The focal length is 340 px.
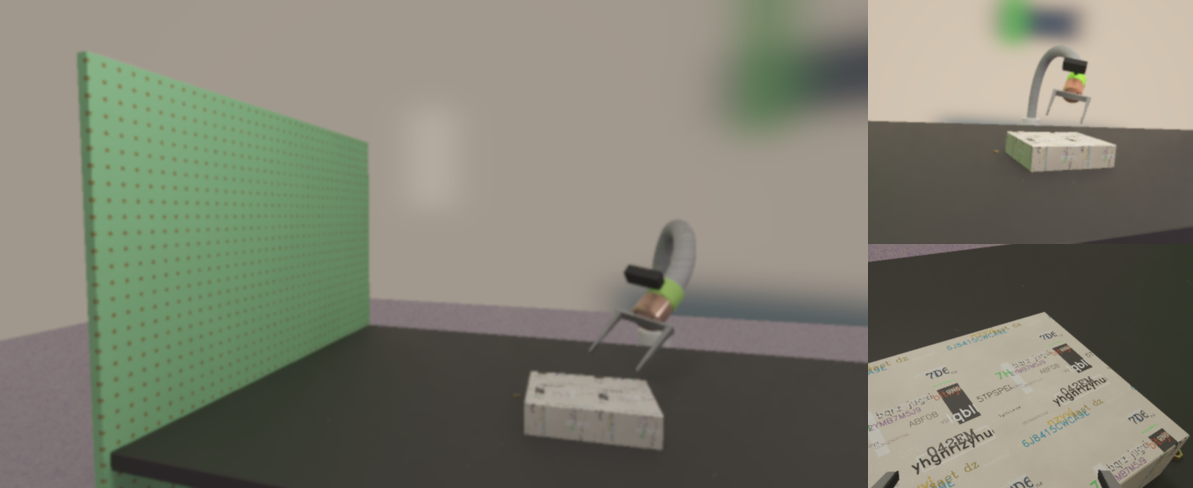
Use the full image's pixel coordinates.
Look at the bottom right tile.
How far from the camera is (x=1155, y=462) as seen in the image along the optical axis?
228 mm

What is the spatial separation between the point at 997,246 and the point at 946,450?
1.399ft

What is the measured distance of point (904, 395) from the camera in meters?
0.228

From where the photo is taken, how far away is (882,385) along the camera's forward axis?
23.2 cm

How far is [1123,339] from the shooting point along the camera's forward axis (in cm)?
41.1

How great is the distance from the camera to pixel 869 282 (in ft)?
1.383

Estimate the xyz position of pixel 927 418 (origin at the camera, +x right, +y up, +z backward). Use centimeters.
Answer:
(-6.6, -3.4, -21.7)

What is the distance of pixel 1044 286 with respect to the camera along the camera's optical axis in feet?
1.570

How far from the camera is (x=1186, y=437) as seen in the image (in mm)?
240

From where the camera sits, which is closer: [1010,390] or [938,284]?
[1010,390]

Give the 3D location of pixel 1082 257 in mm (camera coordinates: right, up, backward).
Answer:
(85, 179, -572)

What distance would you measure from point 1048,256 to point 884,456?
442 millimetres

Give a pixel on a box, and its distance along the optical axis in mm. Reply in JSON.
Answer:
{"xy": [992, 430], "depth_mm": 218}

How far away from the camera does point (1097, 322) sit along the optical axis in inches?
16.95

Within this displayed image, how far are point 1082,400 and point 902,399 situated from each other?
0.412ft

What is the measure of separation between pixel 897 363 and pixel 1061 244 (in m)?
0.433
